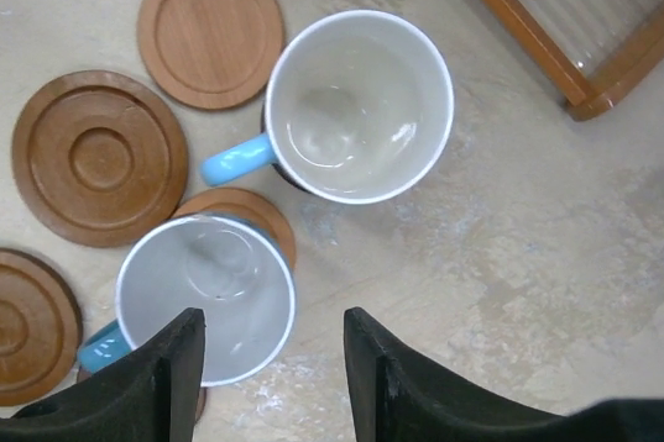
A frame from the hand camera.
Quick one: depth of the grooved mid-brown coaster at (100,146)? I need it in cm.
It's about 30.6 cm away.
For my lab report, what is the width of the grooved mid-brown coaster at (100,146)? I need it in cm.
It measures about 10.8 cm.
